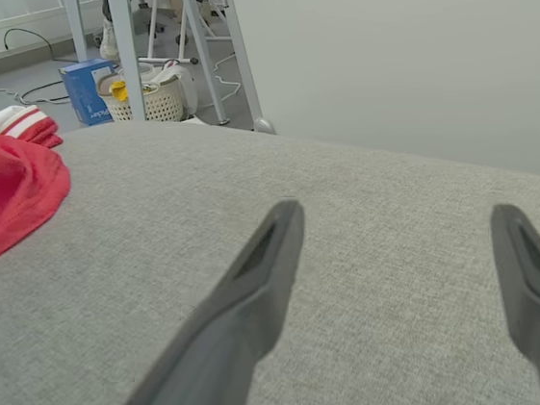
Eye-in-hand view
| the blue box seen at (87,89) depth (from camera) (cm) | 156.9 |
| pixel (65,390) depth estimate (cm) | 19.7 |
| pixel (86,105) camera range (cm) | 158.6 |
| pixel (403,116) depth (from camera) (cm) | 54.1 |
| estimated depth of pixel (334,27) (cm) | 55.2 |
| real distance the blue box seen at (87,89) to pixel (38,376) (cm) | 149.4 |
| more distant of pixel (113,257) / pixel (191,388) | pixel (113,257) |
| viewer distance to pixel (38,376) (cm) | 20.8 |
